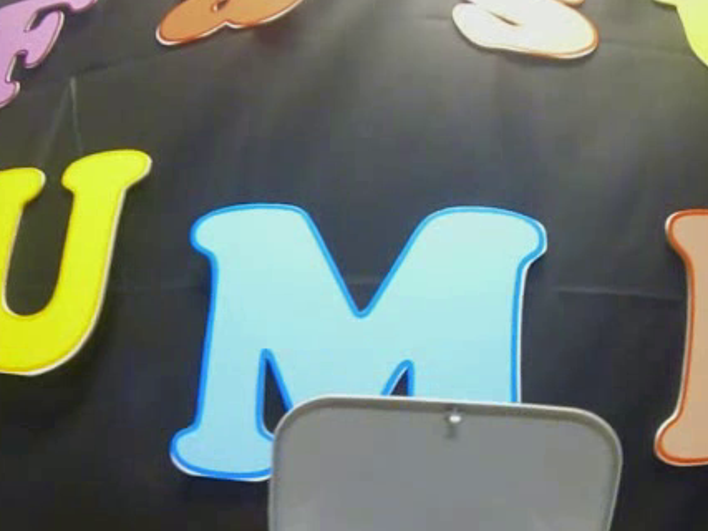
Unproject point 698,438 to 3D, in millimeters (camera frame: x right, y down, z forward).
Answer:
(350, 179, 424)

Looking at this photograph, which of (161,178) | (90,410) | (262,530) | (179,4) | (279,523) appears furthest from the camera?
(179,4)

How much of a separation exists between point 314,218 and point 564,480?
359mm

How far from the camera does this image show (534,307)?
459mm

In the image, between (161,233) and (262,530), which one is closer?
(262,530)

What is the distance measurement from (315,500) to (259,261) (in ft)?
0.96

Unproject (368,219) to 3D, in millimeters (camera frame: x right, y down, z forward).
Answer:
(14, -50, 503)

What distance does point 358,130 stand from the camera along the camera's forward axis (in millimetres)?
541

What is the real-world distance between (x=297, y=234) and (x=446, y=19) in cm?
36.8

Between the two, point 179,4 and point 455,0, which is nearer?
point 455,0

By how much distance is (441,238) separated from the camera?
480 millimetres

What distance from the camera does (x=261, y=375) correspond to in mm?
462

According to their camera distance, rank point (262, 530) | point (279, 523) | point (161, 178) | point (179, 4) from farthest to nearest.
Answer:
point (179, 4) > point (161, 178) > point (262, 530) > point (279, 523)

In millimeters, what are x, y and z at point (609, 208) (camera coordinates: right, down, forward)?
(250, -75, 484)

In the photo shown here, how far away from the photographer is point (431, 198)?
1.652 feet

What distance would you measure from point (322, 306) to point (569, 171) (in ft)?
0.95

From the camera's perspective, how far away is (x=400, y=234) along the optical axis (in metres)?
0.49

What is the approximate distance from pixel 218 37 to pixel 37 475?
0.65m

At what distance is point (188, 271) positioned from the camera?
1.691ft

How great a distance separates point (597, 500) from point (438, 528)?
0.09 meters

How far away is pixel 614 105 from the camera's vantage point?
1.711ft

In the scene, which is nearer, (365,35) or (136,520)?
(136,520)

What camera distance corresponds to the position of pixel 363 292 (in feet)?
1.55
